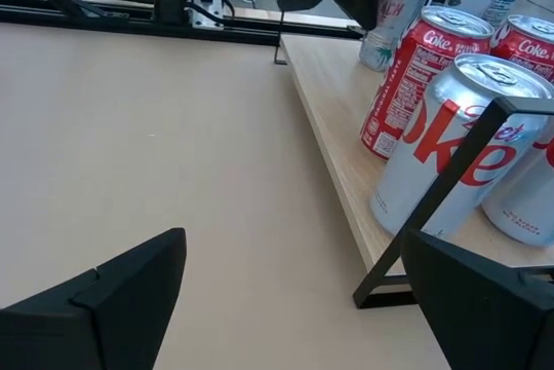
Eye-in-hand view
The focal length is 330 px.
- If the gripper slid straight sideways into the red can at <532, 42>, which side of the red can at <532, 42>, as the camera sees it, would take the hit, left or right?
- Left.
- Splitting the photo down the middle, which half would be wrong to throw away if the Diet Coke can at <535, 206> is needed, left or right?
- Right.
